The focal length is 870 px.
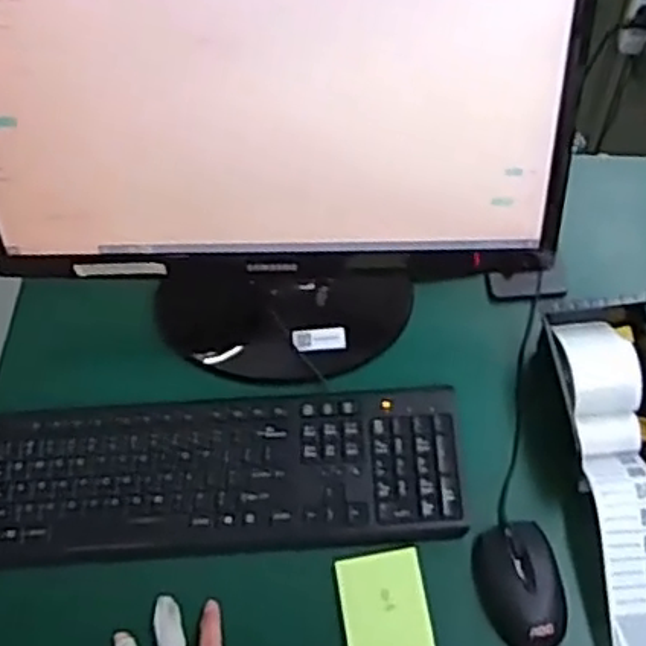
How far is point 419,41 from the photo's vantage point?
691 mm

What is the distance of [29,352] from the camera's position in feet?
2.92

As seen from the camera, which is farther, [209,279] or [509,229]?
[209,279]

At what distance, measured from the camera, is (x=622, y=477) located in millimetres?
762

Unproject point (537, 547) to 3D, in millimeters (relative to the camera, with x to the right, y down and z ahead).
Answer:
(186, 194, 761)

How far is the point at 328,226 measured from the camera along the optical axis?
0.81 m

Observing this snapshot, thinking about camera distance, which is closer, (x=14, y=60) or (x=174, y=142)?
(x=14, y=60)

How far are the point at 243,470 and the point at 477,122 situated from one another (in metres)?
0.38

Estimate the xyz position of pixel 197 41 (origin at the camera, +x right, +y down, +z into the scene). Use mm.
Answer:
(-103, -229, 706)

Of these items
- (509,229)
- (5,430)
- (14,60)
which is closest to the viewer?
(14,60)

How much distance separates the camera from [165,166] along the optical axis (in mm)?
775

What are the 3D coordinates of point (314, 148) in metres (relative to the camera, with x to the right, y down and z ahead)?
(-0.007, -0.155, 0.769)

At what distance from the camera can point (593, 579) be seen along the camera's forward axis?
0.74 metres

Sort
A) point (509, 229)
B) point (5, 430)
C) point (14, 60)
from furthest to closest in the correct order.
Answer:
1. point (5, 430)
2. point (509, 229)
3. point (14, 60)

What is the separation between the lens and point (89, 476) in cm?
81.2

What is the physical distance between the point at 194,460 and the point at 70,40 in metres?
0.38

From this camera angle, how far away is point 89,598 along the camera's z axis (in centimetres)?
78.2

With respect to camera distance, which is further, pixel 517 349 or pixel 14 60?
pixel 517 349

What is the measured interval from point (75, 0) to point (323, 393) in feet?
1.34

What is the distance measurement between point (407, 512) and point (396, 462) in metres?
0.05

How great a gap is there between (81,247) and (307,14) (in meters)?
0.29

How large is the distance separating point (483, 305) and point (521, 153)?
0.21 metres

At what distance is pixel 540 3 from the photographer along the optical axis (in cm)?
62.9
